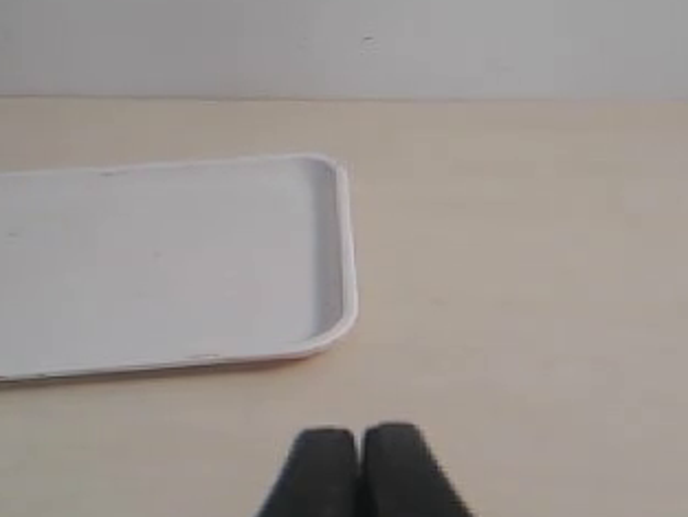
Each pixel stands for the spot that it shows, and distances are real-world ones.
distance from point (x=440, y=328) to point (x=651, y=295)?
Answer: Straight line: 0.101 metres.
what depth is point (x=651, y=295) at
Answer: Approximately 0.506 metres.
distance from camera to point (x=278, y=302)?
Answer: It's roughly 0.516 metres from the lens.
Estimate the distance between the camera and point (x=220, y=485).
Answer: It's 0.417 metres away.
Could you check which is nearer to the camera, point (x=238, y=482) or point (x=440, y=328)?
Answer: The closer one is point (x=238, y=482).
